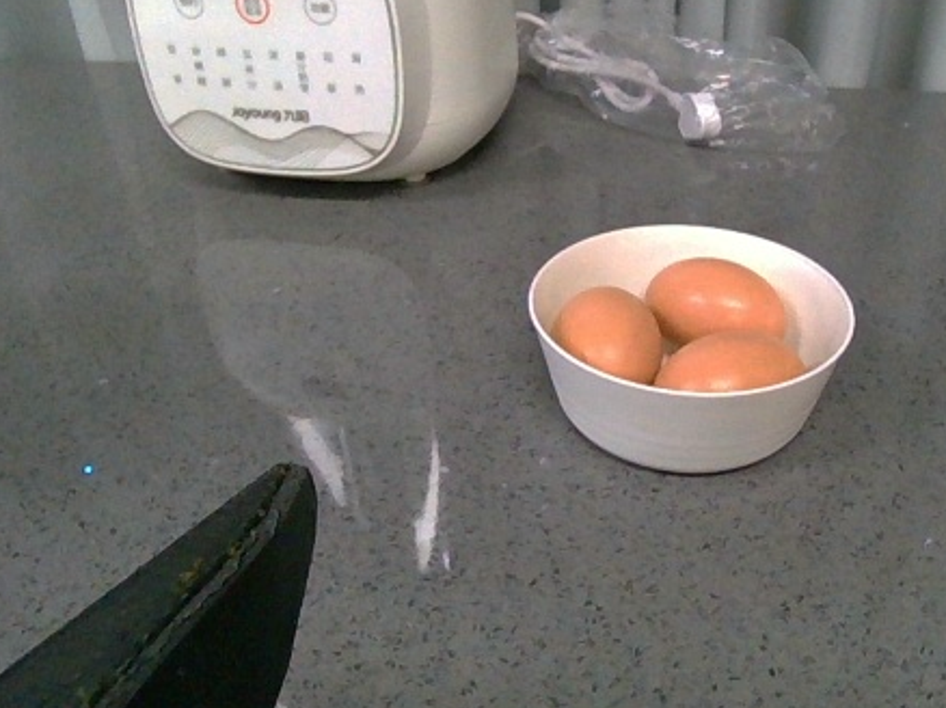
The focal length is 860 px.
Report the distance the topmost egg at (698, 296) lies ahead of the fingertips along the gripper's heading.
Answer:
8.4 inches
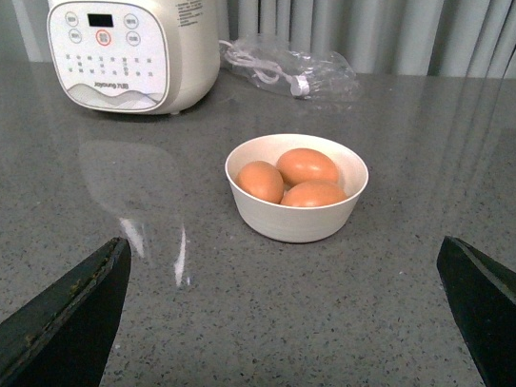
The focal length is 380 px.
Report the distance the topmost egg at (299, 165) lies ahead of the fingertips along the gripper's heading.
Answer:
8.3 inches
